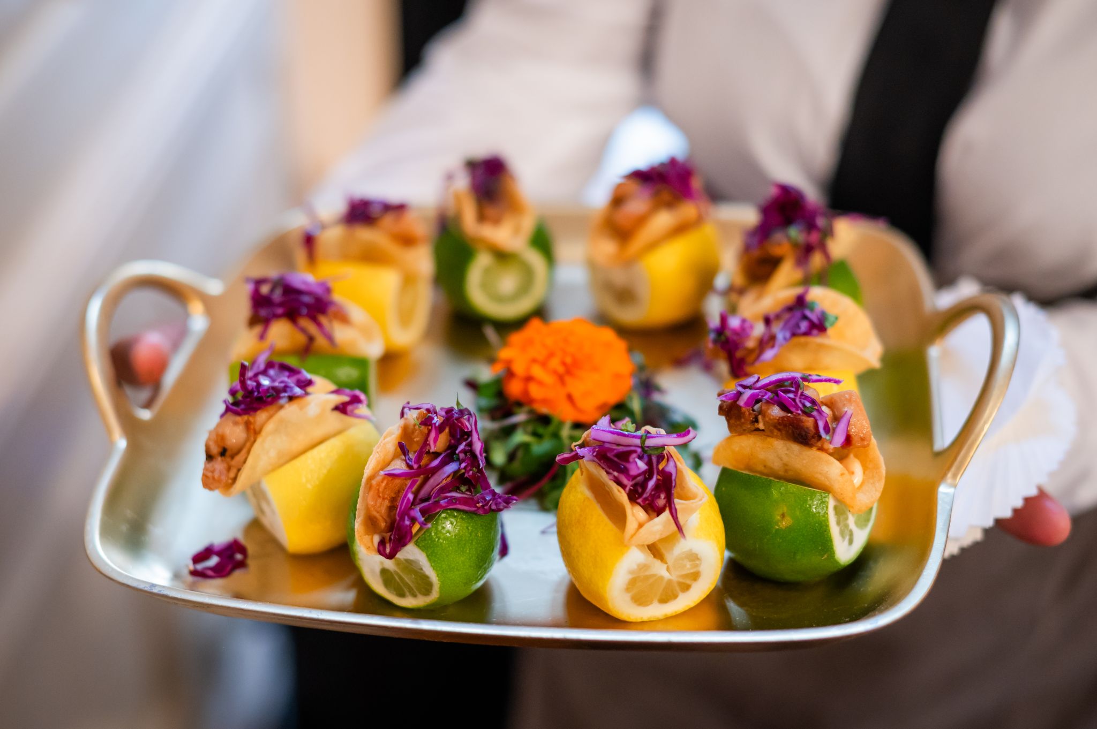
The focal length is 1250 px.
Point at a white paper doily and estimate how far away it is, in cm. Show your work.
Pixel: (1014, 422)
Opposite edges: (981, 538), (1012, 295)
Apparent size = √((1012 − 981)² + (538 − 295)²) = 245 px
Physical size ≈ 10.6 cm
Distance = focal length × physical size / apparent size = 1250 × 10.6 / 245 = 54.1 cm
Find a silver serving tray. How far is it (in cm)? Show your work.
Pixel: (532, 575)
Opposite edges: (98, 483), (967, 463)
Apparent size = √((967 − 98)² + (483 − 463)²) = 869 px
Physical size ≈ 34.7 cm
Distance = focal length × physical size / apparent size = 1250 × 34.7 / 869 = 49.9 cm
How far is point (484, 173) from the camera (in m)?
0.614
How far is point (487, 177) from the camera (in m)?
0.614
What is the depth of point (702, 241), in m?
0.613
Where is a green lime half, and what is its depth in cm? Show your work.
Pixel: (788, 528)
Opposite edges: (716, 503), (860, 551)
Apparent size = √((860 − 716)² + (551 − 503)²) = 152 px
Physical size ≈ 5.4 cm
Distance = focal length × physical size / apparent size = 1250 × 5.4 / 152 = 44.4 cm
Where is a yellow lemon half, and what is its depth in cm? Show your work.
Pixel: (640, 566)
Opposite edges: (558, 539), (719, 575)
Apparent size = √((719 − 558)² + (575 − 539)²) = 165 px
Physical size ≈ 5.7 cm
Distance = focal length × physical size / apparent size = 1250 × 5.7 / 165 = 43.2 cm
